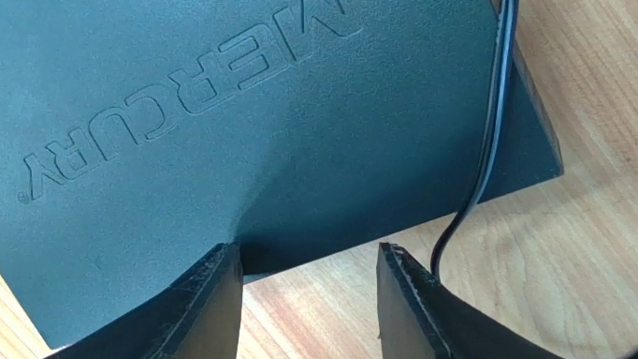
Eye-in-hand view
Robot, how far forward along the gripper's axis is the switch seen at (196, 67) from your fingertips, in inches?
~1.0 in.

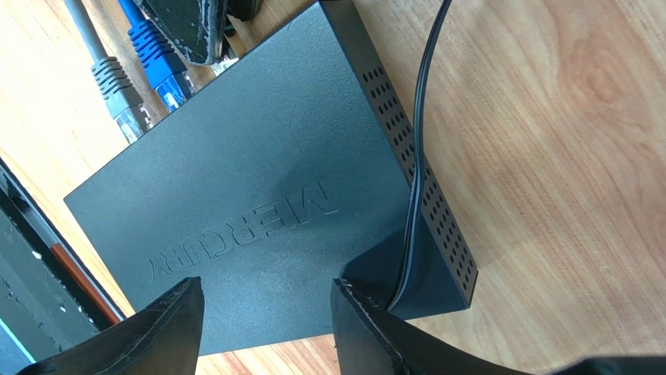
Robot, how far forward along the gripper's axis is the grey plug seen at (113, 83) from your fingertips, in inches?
~3.2 in.

